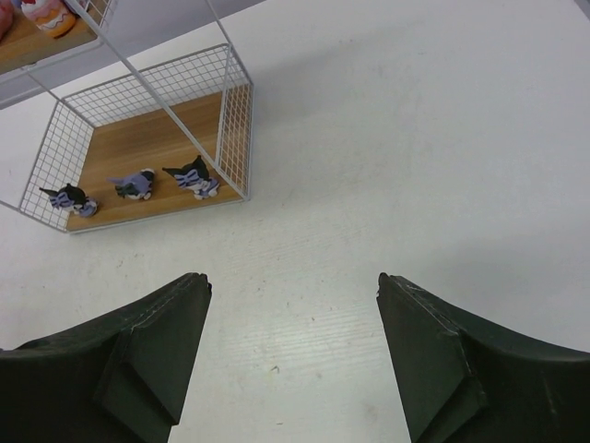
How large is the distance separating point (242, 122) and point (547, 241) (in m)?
0.38

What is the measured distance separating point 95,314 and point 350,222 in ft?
1.11

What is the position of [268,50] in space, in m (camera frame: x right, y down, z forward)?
(-0.038, -0.266, 0.565)

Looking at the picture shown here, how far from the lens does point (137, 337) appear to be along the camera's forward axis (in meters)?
0.09

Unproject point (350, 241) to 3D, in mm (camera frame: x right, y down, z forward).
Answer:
(62, 23, 390)

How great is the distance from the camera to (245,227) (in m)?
0.44

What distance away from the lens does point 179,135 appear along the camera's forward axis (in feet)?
1.74

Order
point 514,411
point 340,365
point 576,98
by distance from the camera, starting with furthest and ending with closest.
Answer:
point 576,98 > point 340,365 > point 514,411

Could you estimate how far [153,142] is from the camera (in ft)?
1.77

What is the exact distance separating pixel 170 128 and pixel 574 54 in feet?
1.70

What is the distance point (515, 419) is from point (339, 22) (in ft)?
1.92

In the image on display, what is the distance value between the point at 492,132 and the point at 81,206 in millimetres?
521

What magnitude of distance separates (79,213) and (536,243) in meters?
0.55

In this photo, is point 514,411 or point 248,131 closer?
point 514,411

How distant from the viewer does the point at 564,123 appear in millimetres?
370

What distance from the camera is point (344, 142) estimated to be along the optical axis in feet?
1.47

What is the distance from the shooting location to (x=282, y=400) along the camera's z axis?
34.4 cm

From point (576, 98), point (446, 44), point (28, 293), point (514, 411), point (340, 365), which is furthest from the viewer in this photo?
point (28, 293)

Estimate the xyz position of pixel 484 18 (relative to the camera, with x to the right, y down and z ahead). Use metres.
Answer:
(0.246, -0.258, 0.460)

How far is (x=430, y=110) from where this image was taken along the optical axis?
428mm

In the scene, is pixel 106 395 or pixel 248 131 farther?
pixel 248 131

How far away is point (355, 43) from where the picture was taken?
20.17 inches

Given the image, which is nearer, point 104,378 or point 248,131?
point 104,378
